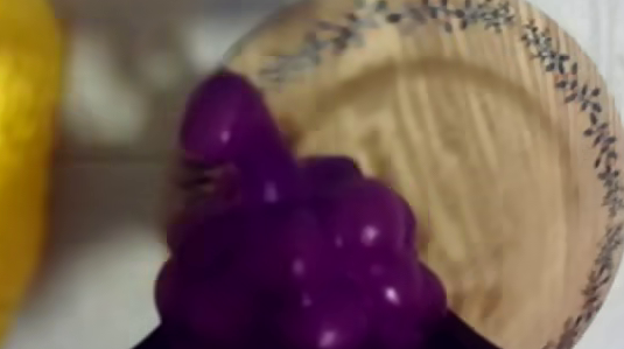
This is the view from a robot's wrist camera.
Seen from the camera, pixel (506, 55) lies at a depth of 0.237 meters.
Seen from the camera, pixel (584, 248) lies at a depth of 0.266 meters.
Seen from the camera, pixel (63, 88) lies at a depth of 0.235 meters.
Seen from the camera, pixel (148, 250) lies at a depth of 0.266 meters.
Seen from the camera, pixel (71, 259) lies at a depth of 0.265 meters.
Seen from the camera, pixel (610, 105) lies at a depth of 0.246 meters.
